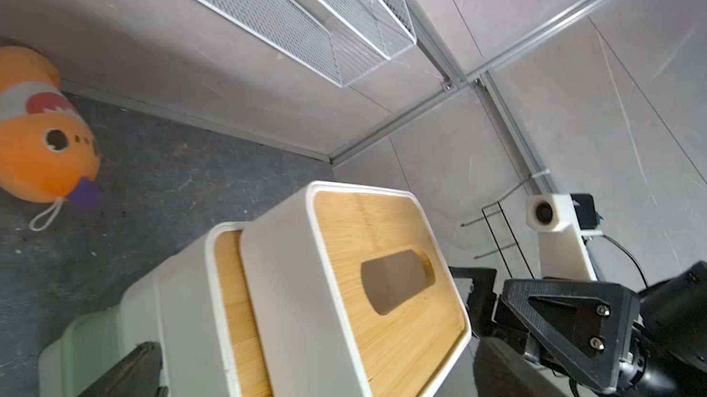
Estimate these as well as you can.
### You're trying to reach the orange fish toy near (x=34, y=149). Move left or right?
left

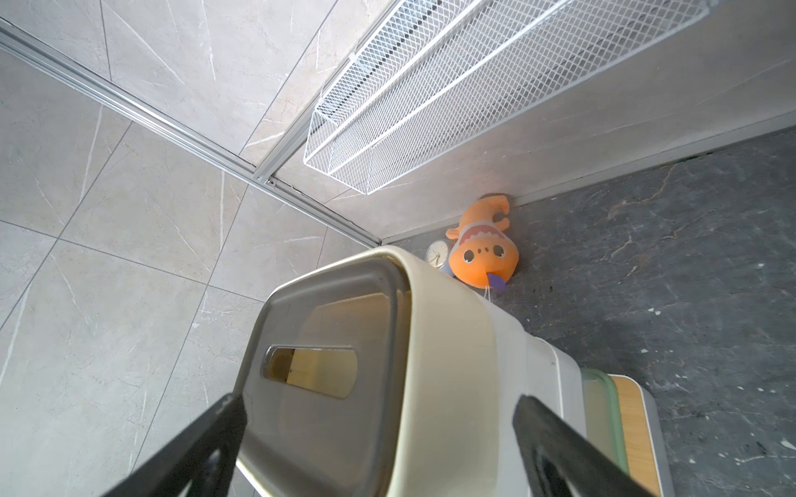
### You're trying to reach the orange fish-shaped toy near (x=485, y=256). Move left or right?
right

